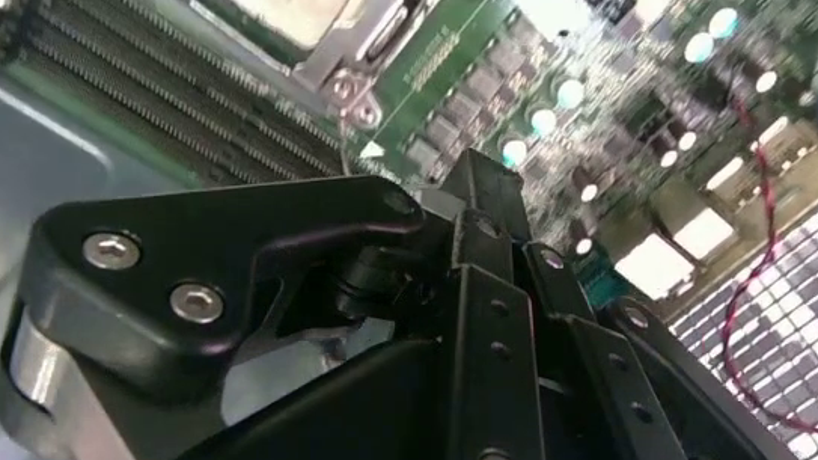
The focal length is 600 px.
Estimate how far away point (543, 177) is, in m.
0.215
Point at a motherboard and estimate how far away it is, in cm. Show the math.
Location: (253, 20)
Edges: (8, 78), (811, 78)
Span in the image = 811 - 8 = 803 px
Real span ≈ 26.6 cm
Depth = focal length · real span / span in the image = 600 · 26.6 / 803 = 19.9 cm
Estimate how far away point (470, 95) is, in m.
0.196
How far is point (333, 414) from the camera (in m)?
0.071
